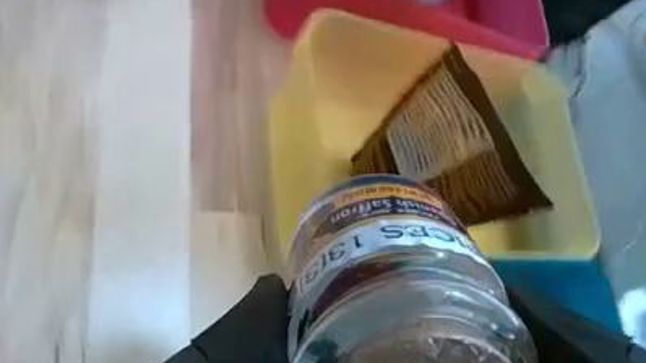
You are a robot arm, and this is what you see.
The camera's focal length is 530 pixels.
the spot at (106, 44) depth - 287 millimetres.
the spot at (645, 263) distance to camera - 2118 millimetres.
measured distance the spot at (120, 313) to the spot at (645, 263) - 2383 millimetres.
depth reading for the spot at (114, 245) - 250 millimetres.
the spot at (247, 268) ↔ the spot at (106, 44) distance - 141 millimetres.
